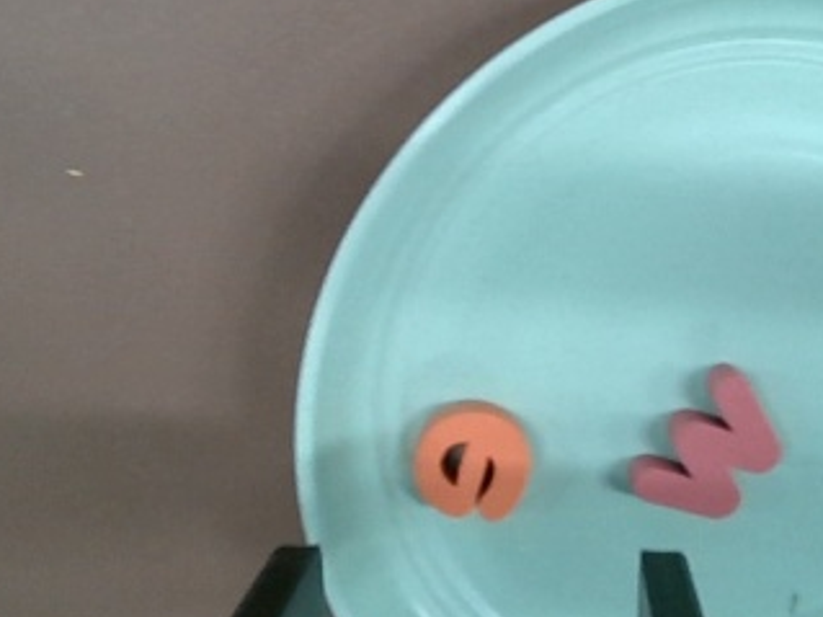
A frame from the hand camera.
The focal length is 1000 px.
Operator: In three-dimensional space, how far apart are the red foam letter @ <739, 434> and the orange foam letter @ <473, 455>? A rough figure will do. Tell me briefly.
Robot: ~6 centimeters
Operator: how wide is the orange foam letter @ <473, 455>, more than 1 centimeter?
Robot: Yes
